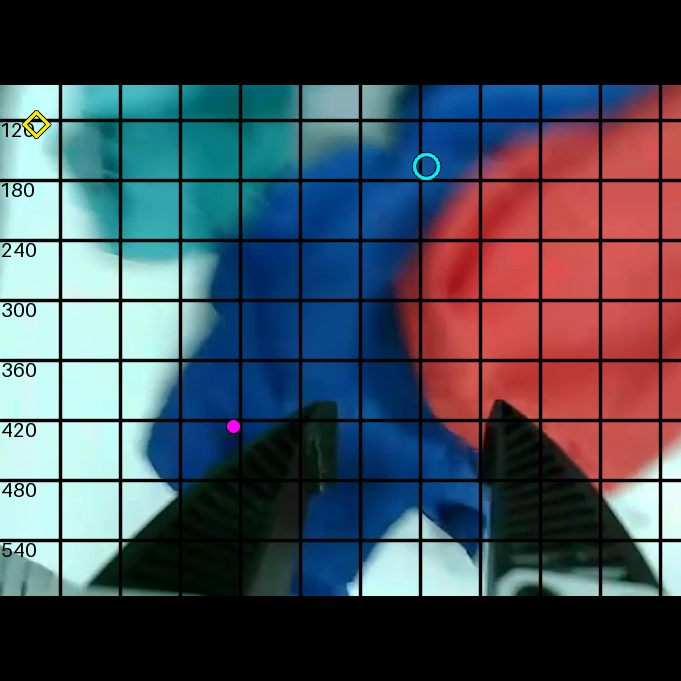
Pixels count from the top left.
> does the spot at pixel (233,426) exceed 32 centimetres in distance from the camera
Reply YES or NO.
NO
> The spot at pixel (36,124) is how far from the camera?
approximately 34.7 centimetres
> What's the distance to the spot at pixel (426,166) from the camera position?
approximately 21.4 centimetres
